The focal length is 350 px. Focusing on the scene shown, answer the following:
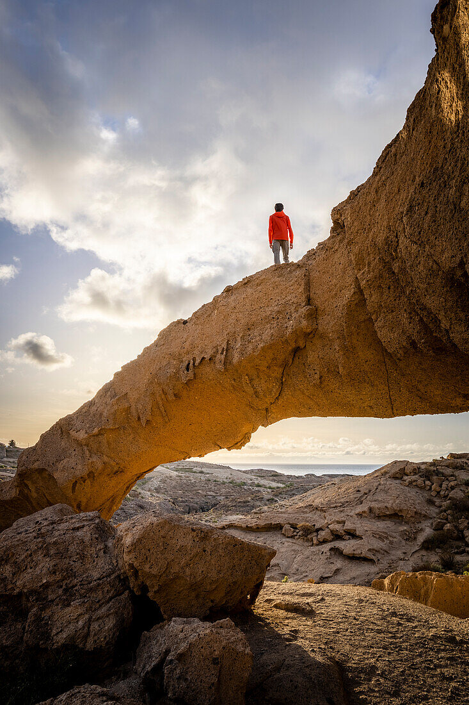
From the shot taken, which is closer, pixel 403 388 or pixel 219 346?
pixel 403 388

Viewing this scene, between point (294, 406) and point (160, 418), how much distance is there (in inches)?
91.0

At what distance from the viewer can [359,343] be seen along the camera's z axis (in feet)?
12.4

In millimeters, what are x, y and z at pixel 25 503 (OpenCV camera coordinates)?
(-4140, 2982, 6977)

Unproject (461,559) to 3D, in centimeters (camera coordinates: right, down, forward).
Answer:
(428, 390, 665)

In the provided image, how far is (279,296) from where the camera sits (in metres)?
4.40

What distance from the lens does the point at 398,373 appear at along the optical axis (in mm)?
3770

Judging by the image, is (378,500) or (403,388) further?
(378,500)

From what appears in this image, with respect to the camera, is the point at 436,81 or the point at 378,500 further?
the point at 378,500

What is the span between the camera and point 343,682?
2.18 meters

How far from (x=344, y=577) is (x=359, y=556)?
67 cm

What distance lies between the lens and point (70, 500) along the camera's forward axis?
674 cm

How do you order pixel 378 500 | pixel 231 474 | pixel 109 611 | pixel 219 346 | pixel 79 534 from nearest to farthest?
pixel 109 611 → pixel 79 534 → pixel 219 346 → pixel 378 500 → pixel 231 474

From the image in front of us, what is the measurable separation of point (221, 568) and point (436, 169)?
3.48 m

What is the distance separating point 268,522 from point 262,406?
627 cm

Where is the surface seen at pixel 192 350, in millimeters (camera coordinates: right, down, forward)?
(-609, -33, 5160)

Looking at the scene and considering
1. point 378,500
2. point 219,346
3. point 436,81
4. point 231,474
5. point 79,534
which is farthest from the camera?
point 231,474

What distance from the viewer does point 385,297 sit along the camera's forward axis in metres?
3.29

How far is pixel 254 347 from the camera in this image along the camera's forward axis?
4.31 metres

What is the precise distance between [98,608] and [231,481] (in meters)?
27.0

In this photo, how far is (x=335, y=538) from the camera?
8320 millimetres

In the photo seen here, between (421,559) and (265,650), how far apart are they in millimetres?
5960

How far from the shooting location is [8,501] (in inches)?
271
